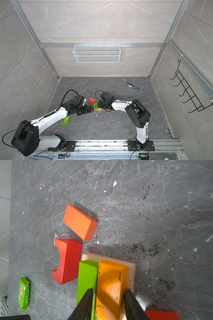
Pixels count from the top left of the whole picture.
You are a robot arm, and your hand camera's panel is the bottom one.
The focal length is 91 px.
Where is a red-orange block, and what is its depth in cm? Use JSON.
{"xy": [80, 222], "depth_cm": 13.2}
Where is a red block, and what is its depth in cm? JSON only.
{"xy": [161, 315], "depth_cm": 8.8}
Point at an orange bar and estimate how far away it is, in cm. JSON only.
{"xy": [112, 272], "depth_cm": 9.0}
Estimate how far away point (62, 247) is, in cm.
13.1
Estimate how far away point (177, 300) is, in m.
0.087
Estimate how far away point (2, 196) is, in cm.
39.5
